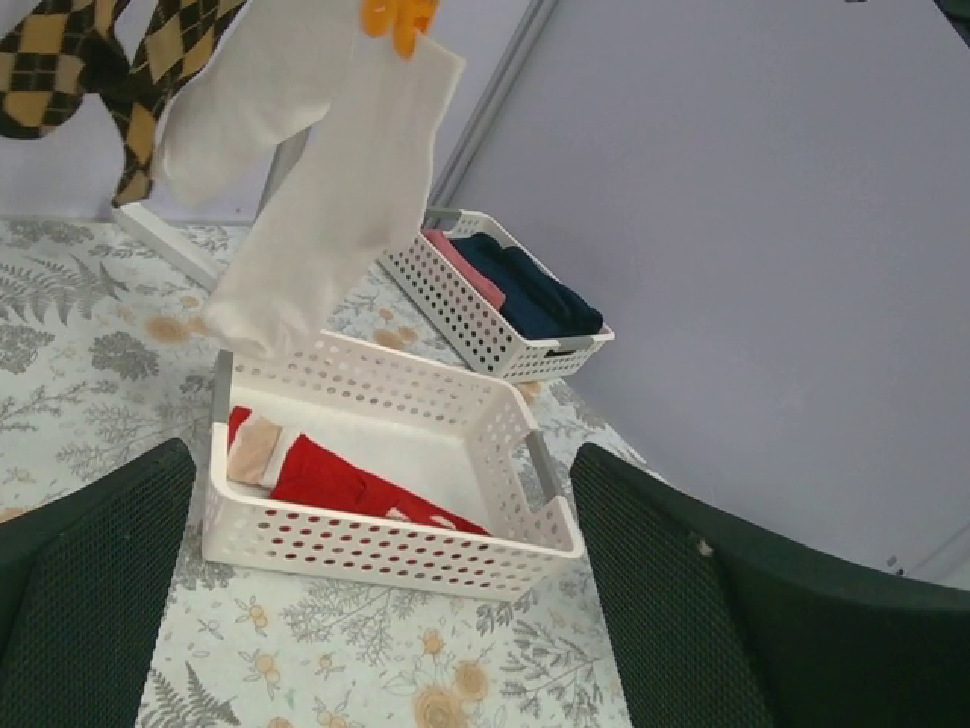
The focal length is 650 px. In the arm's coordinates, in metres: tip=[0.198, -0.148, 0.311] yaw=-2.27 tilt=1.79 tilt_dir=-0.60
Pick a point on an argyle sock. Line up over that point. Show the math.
Argyle sock: pixel (184, 61)
Where the gripper would land: below the picture
Offset right in the picture ≈ -0.147 m
Offset up in the picture ≈ 0.421 m
Picture right, in the arm's axes = (cos(yaw), sin(yaw)) = (cos(-2.27), sin(-2.27)) = (-0.644, -0.765)
Picture up, in the arm's axes = (-sin(yaw), cos(yaw)) = (0.765, -0.644)
Move = offset right × picture right + offset up × picture up = -0.147 × (-0.644, -0.765) + 0.421 × (0.765, -0.644) = (0.417, -0.159) m
Target = tip + move = (0.198, -0.148) + (0.417, -0.159) = (0.615, -0.307) m
Length of the move = √(0.417² + (-0.159)²) = 0.446 m
Lined up already (within 0.02 m)? 0.446 ≥ 0.02, so no
